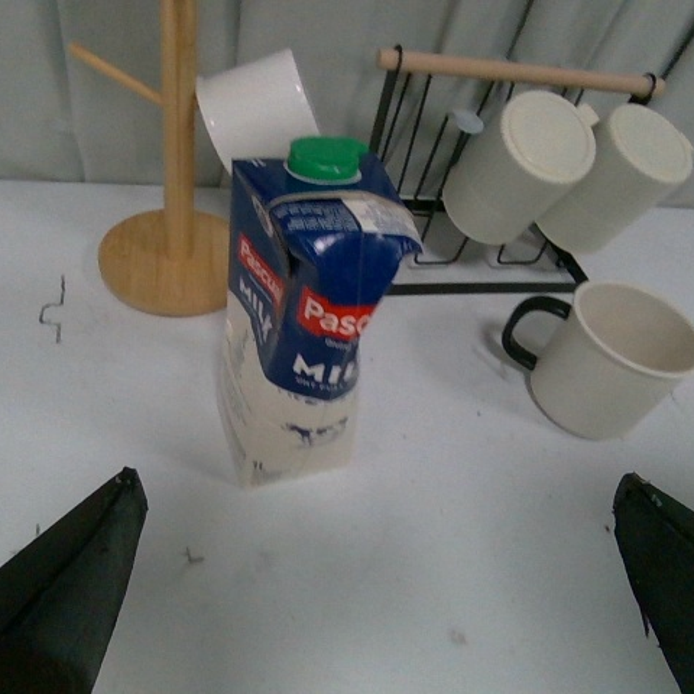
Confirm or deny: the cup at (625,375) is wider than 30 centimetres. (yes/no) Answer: No
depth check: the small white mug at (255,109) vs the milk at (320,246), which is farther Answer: The small white mug is further.
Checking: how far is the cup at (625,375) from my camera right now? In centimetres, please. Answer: Approximately 36.3 centimetres.
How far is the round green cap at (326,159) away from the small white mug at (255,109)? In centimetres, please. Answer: Roughly 15.3 centimetres in a straight line.
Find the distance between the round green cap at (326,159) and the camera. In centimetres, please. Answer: The camera is 23.3 centimetres from the round green cap at (326,159).
